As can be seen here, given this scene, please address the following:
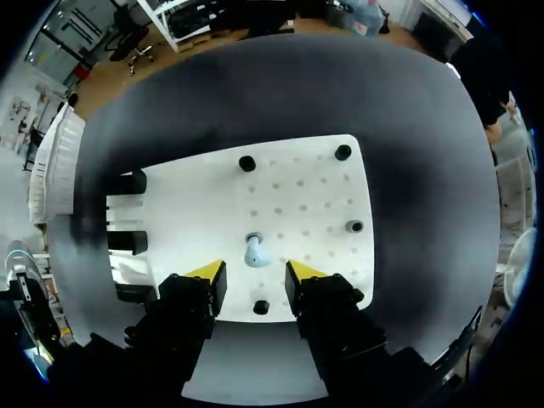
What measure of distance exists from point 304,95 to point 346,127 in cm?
5.3

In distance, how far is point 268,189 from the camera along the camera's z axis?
5.74 inches

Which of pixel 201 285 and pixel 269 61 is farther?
pixel 269 61

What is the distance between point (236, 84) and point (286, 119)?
0.246ft

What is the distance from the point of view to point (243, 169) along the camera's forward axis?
5.71 inches

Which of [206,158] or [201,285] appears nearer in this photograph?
[201,285]

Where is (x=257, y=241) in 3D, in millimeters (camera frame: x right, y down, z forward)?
(-3, 31, 125)

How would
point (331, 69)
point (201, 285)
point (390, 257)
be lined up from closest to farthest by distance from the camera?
point (201, 285), point (390, 257), point (331, 69)

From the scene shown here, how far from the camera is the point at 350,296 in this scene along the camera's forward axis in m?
0.068

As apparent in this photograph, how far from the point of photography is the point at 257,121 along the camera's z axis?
16.1 centimetres

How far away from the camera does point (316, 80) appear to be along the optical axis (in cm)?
15.8

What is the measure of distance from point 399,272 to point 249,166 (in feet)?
0.568

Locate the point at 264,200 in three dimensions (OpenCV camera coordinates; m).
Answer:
(0.002, 0.002, 0.145)

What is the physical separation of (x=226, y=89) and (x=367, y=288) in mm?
245

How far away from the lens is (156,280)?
151mm

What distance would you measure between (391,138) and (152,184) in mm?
250

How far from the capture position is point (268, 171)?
5.82 inches

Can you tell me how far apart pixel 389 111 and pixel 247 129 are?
0.157 metres

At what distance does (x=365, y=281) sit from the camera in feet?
0.408

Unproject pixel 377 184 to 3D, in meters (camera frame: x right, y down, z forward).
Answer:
(0.104, -0.012, 0.138)

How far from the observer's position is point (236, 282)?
0.460 feet

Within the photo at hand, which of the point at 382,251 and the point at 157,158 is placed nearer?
the point at 382,251

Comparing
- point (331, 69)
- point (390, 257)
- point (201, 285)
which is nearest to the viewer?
point (201, 285)
